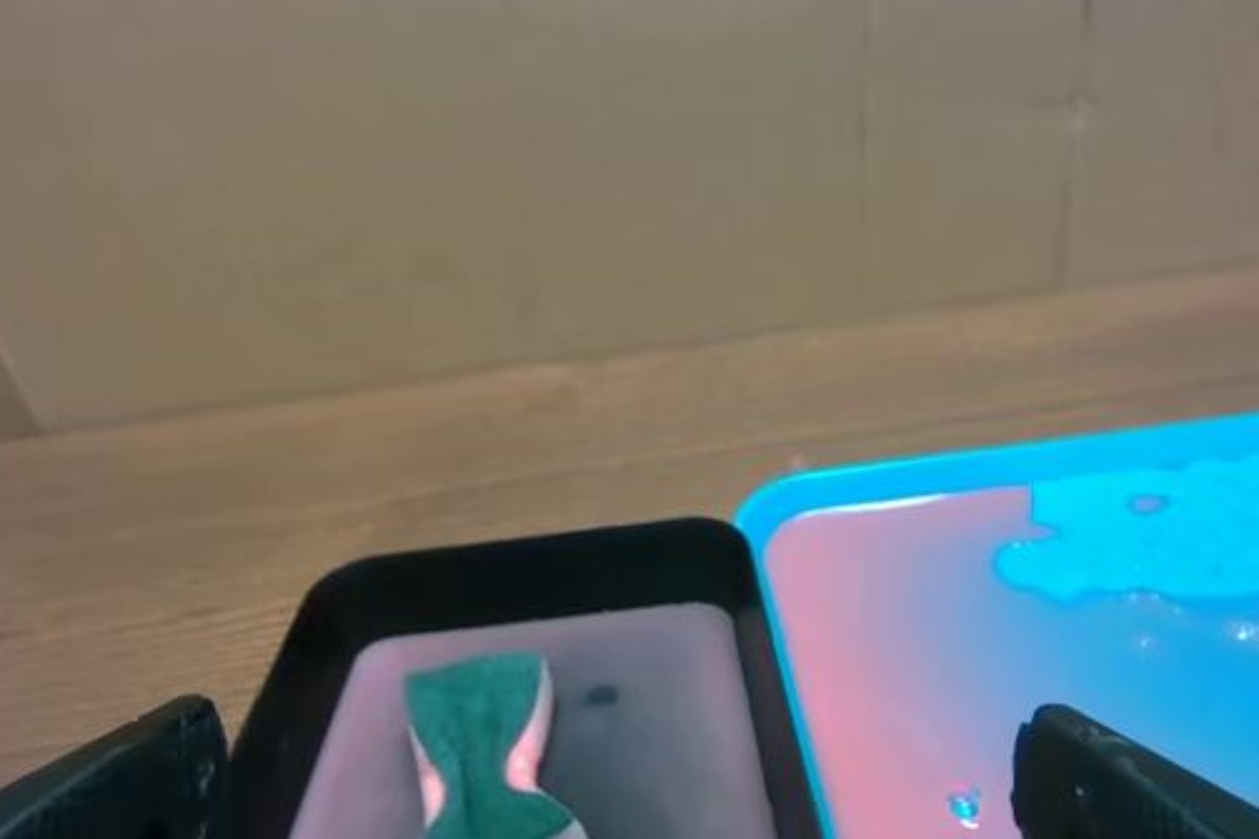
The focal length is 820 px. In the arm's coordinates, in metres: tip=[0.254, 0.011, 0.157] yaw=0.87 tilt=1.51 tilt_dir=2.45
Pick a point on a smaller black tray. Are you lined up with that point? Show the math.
Smaller black tray: at (319, 624)
Spot straight below the gripper: below the picture
Offset right in the picture ≈ -0.148 m
Offset up in the picture ≈ 0.197 m
Picture right, in the arm's axes = (cos(yaw), sin(yaw)) = (cos(0.87), sin(0.87)) = (0.645, 0.764)
Picture up, in the arm's axes = (-sin(yaw), cos(yaw)) = (-0.764, 0.645)
Move = offset right · picture right + offset up · picture up = -0.148 · (0.645, 0.764) + 0.197 · (-0.764, 0.645) = (-0.246, 0.014) m
Goal = tip + move = (0.254, 0.011) + (-0.246, 0.014) = (0.008, 0.025) m
Distance to move = √((-0.246)² + 0.014²) = 0.246 m
Lined up (within 0.02 m)? 0.246 ≥ 0.02, so no
